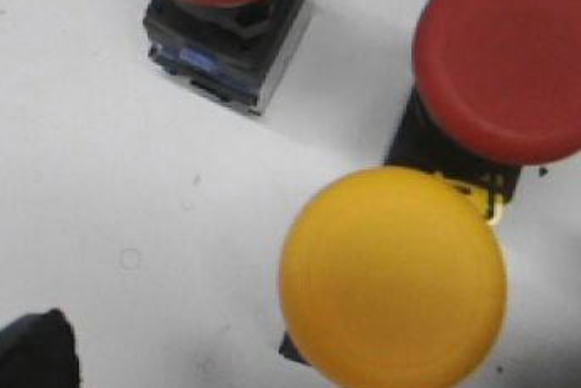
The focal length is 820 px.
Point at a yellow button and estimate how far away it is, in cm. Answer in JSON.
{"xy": [393, 277], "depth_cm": 13.5}
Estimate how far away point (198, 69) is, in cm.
19.6
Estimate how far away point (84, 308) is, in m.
0.203
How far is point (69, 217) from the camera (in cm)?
20.7
